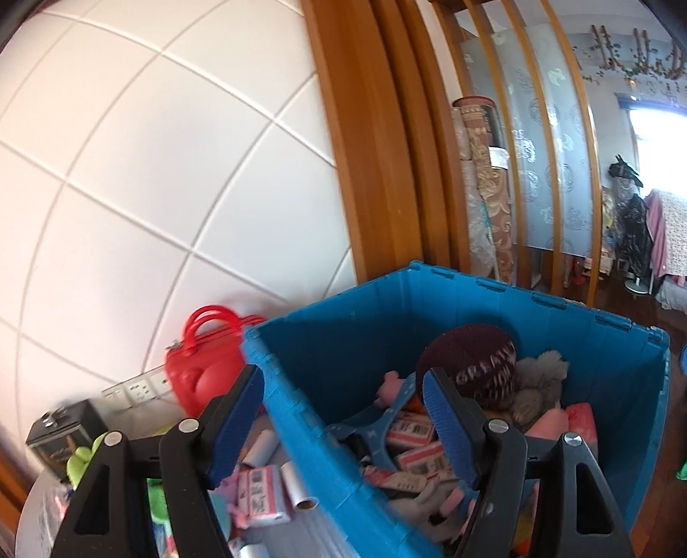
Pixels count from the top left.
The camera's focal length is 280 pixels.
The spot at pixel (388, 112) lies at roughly 69.6 cm from the camera.
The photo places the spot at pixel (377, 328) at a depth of 59.7 cm.
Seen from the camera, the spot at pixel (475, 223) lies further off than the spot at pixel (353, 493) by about 85.2 cm.
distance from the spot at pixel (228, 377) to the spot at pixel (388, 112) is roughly 80.9 cm
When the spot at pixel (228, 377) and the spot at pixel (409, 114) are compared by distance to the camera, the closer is the spot at pixel (228, 377).
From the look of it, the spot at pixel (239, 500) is 35.0 cm from the camera.
